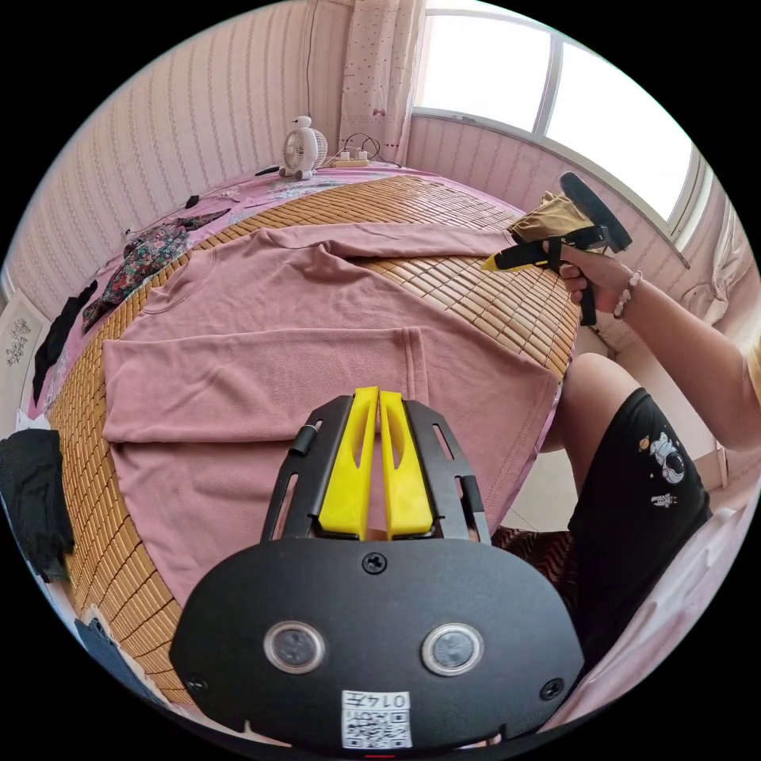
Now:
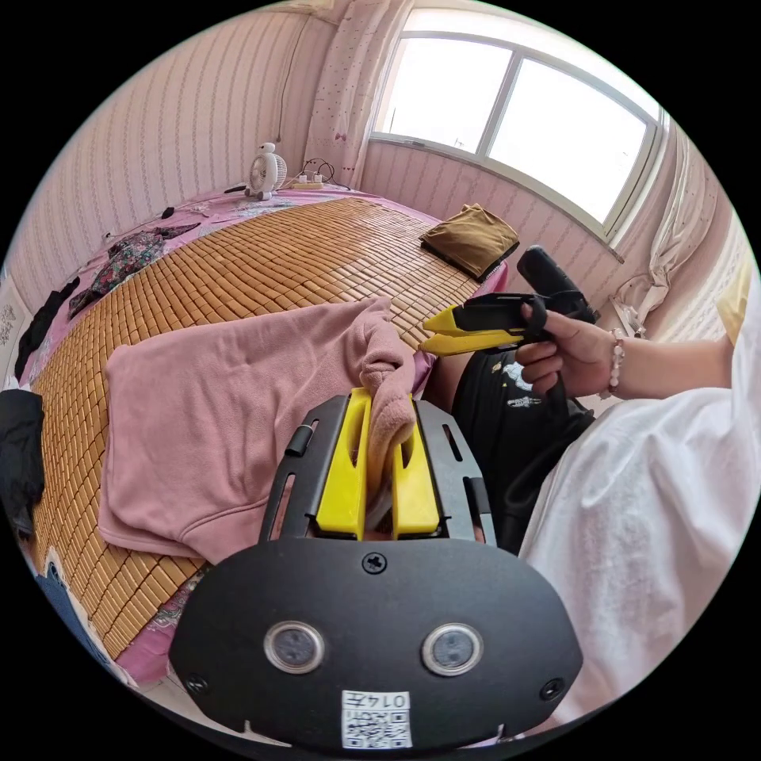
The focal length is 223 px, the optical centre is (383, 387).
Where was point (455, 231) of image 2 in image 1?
[550, 225]
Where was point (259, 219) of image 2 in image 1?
[303, 200]
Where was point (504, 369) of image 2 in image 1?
[650, 447]
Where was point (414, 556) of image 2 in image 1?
on the gripper
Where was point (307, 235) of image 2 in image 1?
[371, 219]
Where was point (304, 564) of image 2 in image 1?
on the gripper
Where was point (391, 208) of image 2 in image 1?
[456, 189]
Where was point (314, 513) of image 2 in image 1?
on the gripper
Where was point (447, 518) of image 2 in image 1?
on the gripper
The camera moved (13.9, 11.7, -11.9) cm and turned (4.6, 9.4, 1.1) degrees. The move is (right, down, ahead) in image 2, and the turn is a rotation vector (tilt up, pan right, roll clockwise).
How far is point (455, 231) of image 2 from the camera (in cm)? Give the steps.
Same point in image 1: (550, 225)
Lens distortion: too large to triangulate
Estimated depth ≈ 65.4 cm
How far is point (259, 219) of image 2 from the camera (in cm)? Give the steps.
Same point in image 1: (303, 200)
Lens distortion: too large to triangulate
Estimated depth ≈ 68.9 cm
